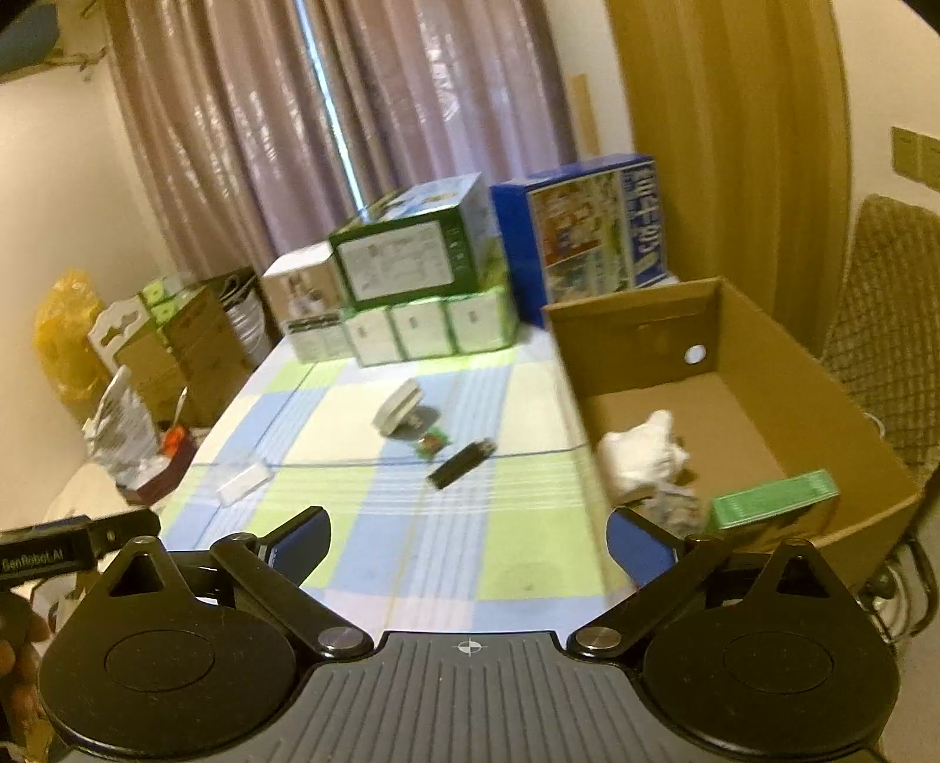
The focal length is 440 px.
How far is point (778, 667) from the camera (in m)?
0.042
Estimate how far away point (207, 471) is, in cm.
57.7
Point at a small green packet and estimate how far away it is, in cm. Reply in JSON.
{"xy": [433, 442], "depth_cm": 50.2}
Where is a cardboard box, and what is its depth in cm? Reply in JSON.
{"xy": [823, 423], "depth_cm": 27.7}
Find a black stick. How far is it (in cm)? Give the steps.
Location: (462, 464)
Edges: (431, 485), (493, 440)
Span in pixels = √((493 − 431)² + (485 − 440)²) = 77 px
True span ≈ 8.5 cm
Depth = focal length × true span ÷ span in pixels = 440 × 8.5 ÷ 77 = 48.6 cm
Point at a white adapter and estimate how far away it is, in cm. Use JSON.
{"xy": [400, 408], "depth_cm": 51.3}
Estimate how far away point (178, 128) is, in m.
1.289
